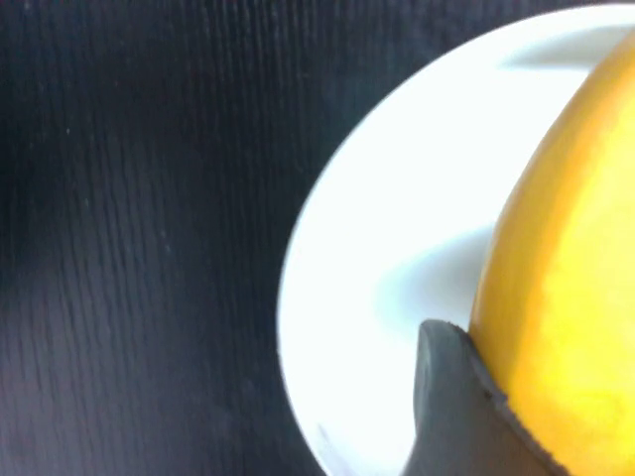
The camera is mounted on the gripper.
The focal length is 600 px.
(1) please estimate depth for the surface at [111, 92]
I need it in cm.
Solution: 20.8
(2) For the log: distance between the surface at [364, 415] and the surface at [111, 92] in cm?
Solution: 14.6
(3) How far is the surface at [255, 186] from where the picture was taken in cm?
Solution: 20.9
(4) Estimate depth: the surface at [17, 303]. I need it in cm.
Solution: 23.3
